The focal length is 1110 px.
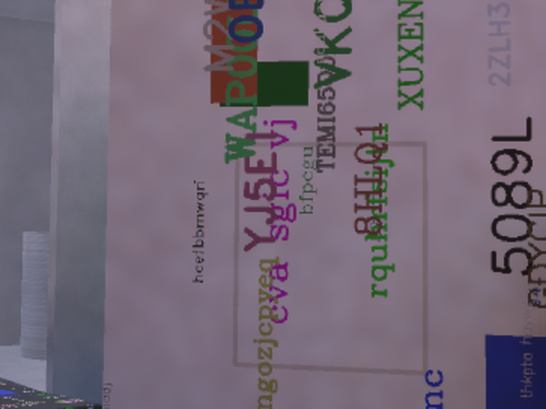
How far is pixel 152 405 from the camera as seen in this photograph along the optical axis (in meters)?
0.428

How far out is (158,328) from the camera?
0.428m

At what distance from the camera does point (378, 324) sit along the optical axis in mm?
414

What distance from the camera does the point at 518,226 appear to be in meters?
0.407

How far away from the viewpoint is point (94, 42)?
0.682 m

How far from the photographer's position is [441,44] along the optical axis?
41.3 centimetres

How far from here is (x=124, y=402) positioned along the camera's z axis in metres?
0.430

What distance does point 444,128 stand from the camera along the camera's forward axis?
1.351ft

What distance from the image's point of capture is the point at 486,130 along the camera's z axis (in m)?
0.409
